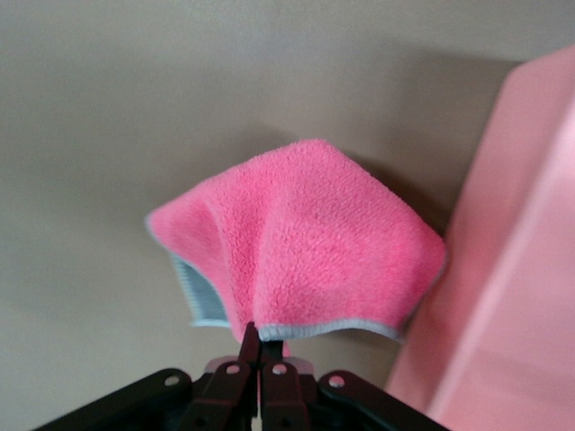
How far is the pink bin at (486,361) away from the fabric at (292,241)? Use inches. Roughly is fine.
Approx. 8 inches
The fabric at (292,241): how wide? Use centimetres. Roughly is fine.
Approx. 9 centimetres
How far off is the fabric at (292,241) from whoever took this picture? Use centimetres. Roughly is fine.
Approx. 16 centimetres
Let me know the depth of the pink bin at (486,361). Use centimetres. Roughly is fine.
Approx. 25 centimetres
